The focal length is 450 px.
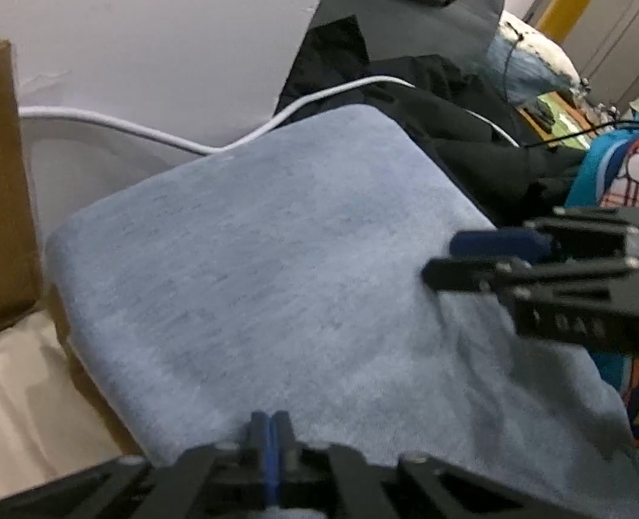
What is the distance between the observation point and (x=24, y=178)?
0.173 metres

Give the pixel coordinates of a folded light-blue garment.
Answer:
[296, 283]

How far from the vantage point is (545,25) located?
80.9 centimetres

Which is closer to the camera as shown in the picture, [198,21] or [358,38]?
[198,21]

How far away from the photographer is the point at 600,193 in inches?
10.11

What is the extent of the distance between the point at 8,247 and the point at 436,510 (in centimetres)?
22.3

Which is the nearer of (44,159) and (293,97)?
(44,159)

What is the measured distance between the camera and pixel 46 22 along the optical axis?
0.142 metres

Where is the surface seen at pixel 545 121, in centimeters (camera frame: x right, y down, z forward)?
(57.1, -35.9, 97.9)

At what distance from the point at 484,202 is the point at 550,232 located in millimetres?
216

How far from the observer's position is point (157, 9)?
0.182m

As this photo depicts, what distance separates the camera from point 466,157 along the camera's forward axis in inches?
15.83

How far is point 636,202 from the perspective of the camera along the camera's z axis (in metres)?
0.241

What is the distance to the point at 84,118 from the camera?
0.629 feet

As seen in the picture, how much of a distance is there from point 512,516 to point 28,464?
22.7 cm

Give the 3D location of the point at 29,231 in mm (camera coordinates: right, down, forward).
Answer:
(-150, -19, 197)

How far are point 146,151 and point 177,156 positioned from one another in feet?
0.082
